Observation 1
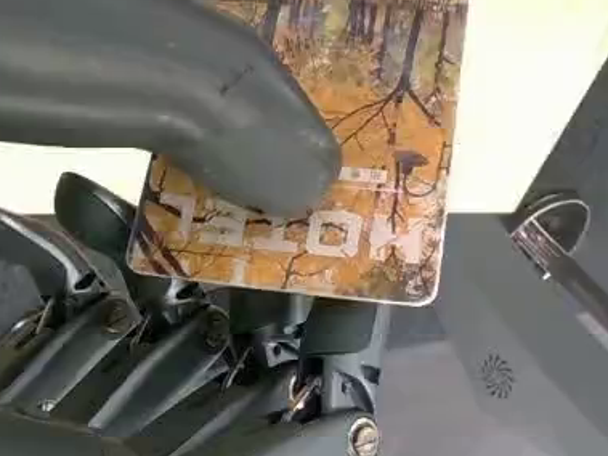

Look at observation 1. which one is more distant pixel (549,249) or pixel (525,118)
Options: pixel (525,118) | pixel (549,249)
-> pixel (549,249)
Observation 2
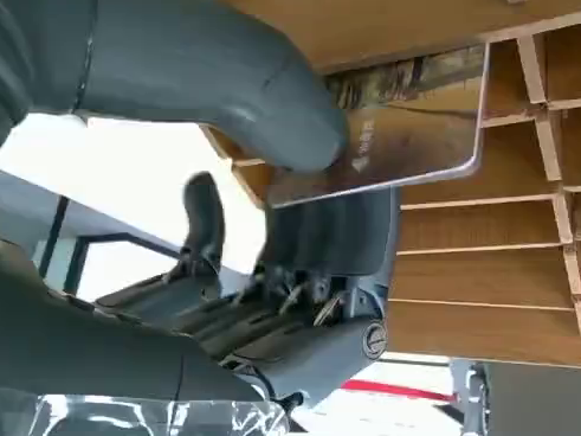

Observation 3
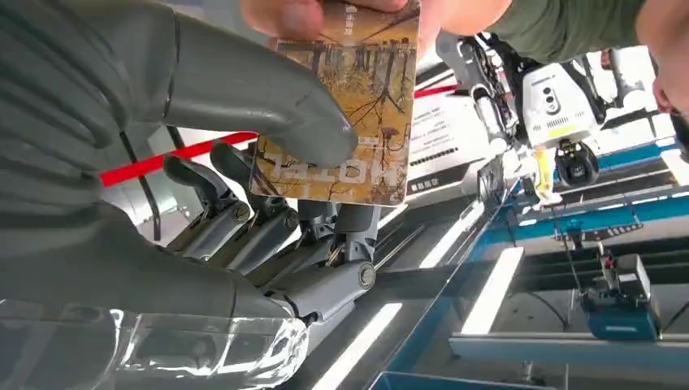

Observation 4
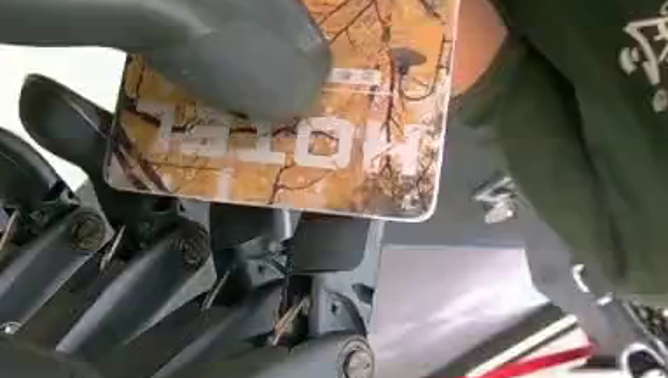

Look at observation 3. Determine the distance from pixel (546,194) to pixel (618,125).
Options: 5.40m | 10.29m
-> 5.40m
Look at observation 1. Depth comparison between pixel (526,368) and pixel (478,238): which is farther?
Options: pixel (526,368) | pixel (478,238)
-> pixel (478,238)
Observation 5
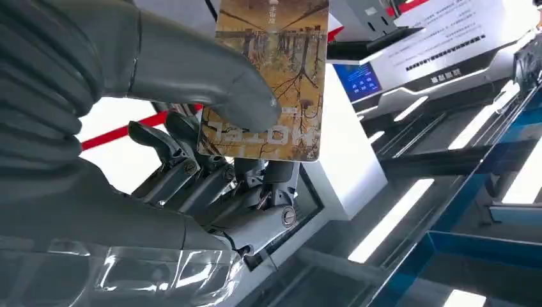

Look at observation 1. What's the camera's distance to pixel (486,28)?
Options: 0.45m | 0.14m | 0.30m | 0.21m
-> 0.45m
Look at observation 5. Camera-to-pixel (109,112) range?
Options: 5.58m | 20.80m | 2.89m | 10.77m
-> 2.89m
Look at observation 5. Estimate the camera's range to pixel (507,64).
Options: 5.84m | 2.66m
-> 5.84m
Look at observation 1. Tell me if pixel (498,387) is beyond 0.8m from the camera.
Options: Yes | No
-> Yes
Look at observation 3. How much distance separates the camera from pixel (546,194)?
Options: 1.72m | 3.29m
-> 1.72m
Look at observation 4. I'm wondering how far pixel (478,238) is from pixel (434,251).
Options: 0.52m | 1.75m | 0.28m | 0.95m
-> 0.28m
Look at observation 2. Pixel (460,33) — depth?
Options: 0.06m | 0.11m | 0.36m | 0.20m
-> 0.11m
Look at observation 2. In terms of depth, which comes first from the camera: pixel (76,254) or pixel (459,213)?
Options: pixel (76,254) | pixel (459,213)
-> pixel (459,213)
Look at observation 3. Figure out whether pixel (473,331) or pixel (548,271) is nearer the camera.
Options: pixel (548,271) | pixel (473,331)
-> pixel (473,331)
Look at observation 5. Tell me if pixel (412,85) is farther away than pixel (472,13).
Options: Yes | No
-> Yes
